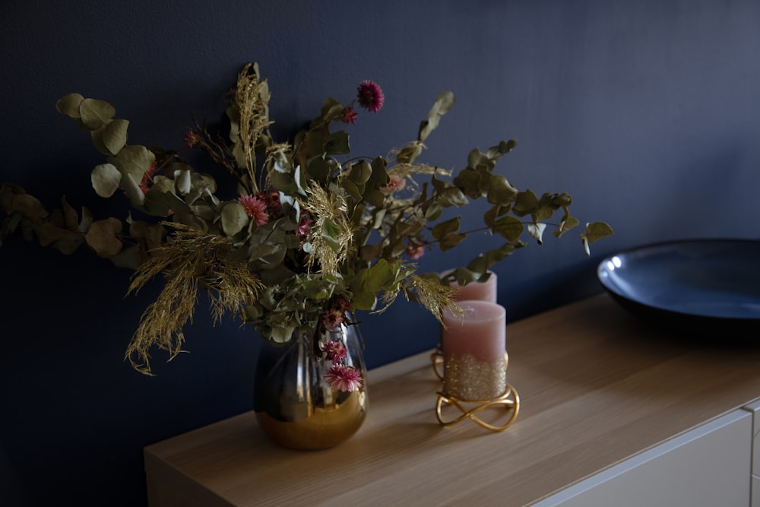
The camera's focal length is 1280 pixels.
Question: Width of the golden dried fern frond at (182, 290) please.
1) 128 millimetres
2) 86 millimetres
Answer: 2) 86 millimetres

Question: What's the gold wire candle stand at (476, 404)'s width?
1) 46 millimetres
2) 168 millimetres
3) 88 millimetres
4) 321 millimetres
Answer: 3) 88 millimetres

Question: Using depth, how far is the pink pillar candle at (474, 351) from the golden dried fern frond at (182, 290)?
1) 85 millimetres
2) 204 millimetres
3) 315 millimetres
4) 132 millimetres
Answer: 3) 315 millimetres

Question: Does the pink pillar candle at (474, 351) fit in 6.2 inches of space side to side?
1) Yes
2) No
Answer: 1) Yes

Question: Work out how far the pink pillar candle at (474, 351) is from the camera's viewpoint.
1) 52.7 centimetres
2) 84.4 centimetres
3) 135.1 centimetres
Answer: 3) 135.1 centimetres

